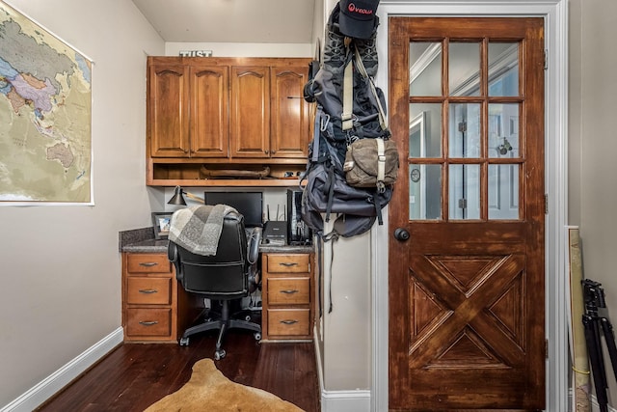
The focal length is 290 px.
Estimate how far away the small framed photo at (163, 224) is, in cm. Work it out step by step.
Edge pixels: (162, 212), (162, 239)
Actual size ~ 26.9 cm
Apparent size = 239 - 212 = 27 px
Distance from the camera = focal length * actual size / apparent size = 290 * 26.9 / 27 = 288.9 cm
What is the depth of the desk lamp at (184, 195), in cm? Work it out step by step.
Edge pixels: (174, 188), (204, 203)
Actual size ~ 32.4 cm
Apparent size = sqrt((204 - 174)**2 + (203 - 188)**2) = 34 px
Distance from the camera = focal length * actual size / apparent size = 290 * 32.4 / 34 = 276.4 cm
